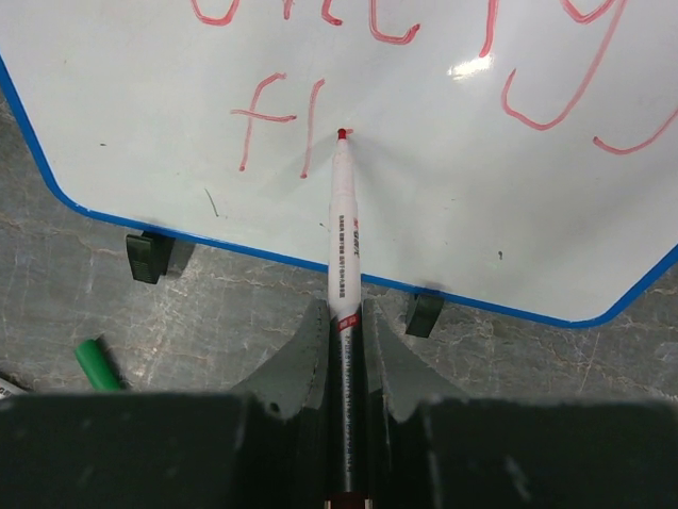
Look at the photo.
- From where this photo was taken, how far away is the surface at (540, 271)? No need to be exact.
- 23 centimetres
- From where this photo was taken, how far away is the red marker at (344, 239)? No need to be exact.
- 15 centimetres
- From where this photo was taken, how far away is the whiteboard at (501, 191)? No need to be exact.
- 19 centimetres
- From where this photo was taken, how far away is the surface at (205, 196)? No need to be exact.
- 23 centimetres
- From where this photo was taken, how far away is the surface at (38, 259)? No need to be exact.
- 27 centimetres
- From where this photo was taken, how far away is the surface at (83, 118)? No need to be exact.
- 20 centimetres
